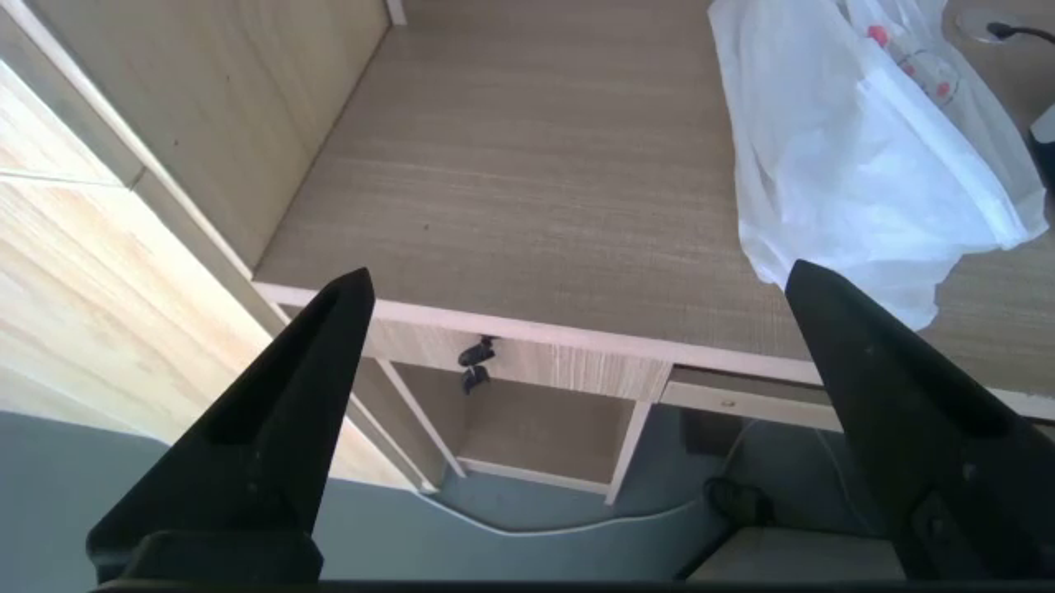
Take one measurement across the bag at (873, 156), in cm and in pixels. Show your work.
Actual size ≈ 19.3 cm
Endpoints: (735, 176), (1021, 135)
Size in the image = √((1021 - 735)² + (176 - 135)²) = 289 px
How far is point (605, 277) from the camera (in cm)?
38.4
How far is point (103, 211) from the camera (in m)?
0.320
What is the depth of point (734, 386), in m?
0.444
